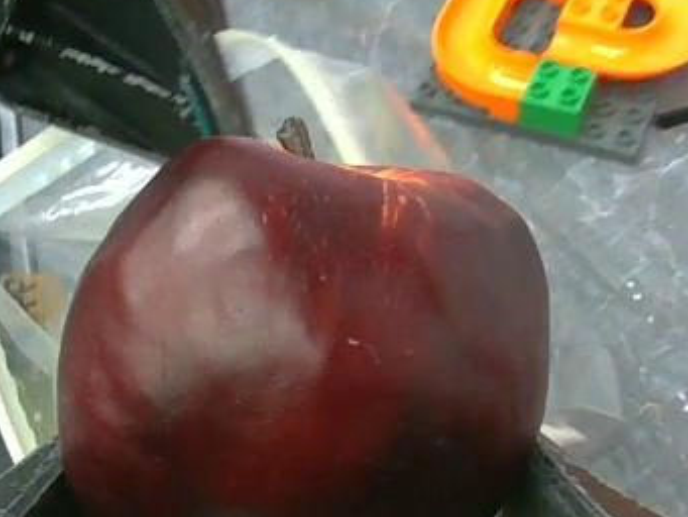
### For this photo, is the point at x=101, y=65 or the point at x=150, y=378 closer to the camera?
The point at x=150, y=378.

### For this photo, is the point at x=200, y=439 or the point at x=686, y=457 closer to the camera?
The point at x=200, y=439.

### For this photo, is the point at x=442, y=312 or the point at x=630, y=362 closer to the camera?
The point at x=442, y=312.

### distance camera the point at x=660, y=200
Roughly is fine.
Approx. 45 cm.

